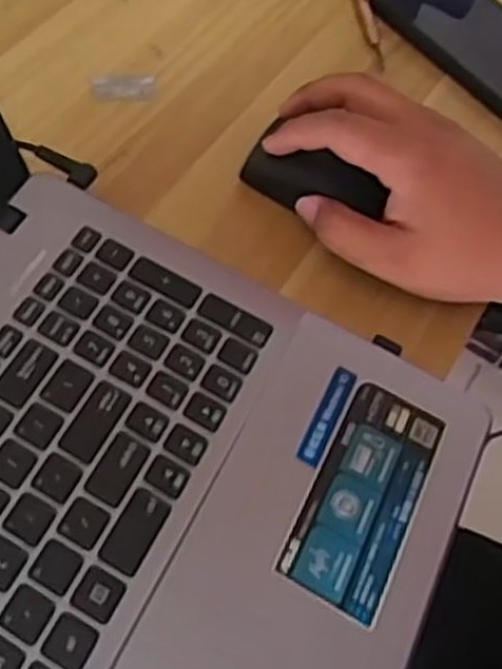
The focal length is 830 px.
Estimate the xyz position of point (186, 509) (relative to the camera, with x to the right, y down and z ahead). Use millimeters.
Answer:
(-27, 69, 349)

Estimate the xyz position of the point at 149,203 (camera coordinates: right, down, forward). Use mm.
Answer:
(-55, -71, 439)

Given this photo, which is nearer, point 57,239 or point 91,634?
point 91,634

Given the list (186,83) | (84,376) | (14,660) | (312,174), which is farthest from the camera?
(186,83)

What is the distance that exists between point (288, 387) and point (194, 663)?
11.8cm

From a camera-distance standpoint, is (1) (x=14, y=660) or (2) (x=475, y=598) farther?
(2) (x=475, y=598)

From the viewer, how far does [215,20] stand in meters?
0.53

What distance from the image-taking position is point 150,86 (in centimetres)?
48.4

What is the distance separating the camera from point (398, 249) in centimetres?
41.1

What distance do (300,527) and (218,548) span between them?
35mm

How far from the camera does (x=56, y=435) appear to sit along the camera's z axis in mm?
353

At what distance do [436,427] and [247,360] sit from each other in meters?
0.09

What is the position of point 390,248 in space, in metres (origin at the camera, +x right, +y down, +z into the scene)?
(0.067, -0.044, 0.412)

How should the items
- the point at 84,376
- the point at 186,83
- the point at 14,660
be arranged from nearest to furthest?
the point at 14,660 → the point at 84,376 → the point at 186,83

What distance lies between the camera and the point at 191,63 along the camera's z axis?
0.50m

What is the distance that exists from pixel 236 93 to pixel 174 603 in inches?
11.69

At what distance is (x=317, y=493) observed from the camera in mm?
363

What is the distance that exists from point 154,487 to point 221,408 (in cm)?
4.6

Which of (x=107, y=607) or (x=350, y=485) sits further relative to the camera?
(x=350, y=485)

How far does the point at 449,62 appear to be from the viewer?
20.57 inches

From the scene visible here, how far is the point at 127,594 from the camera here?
330 millimetres

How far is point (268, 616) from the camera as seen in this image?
1.112ft

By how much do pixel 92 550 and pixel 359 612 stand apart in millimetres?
106
